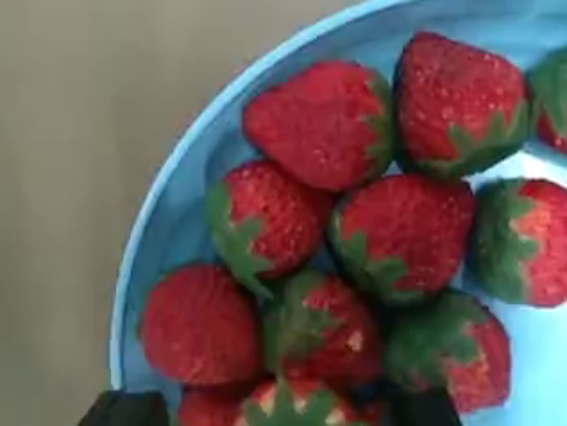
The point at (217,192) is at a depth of 175 mm.
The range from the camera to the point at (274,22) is 192 mm.
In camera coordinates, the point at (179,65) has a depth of 199 mm.
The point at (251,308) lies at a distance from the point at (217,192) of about 31 mm.
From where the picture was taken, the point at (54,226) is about 213 mm away.
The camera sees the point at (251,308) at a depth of 177 mm.
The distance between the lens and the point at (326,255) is 178 mm.
